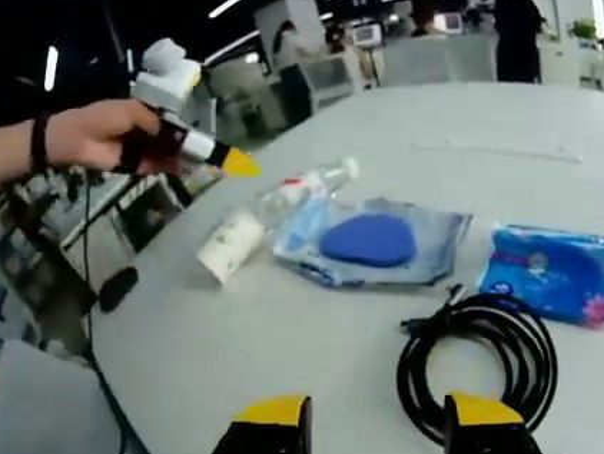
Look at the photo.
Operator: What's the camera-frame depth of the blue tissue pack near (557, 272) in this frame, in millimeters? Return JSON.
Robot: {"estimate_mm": 182}
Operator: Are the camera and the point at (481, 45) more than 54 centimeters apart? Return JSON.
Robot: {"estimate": true}
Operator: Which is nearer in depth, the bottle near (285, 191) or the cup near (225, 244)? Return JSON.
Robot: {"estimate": "cup"}
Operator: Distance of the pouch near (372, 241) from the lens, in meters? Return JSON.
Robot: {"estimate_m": 0.307}
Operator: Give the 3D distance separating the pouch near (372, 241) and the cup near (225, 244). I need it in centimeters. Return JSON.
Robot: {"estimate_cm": 16.4}
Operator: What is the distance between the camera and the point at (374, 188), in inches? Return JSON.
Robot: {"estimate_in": 16.5}
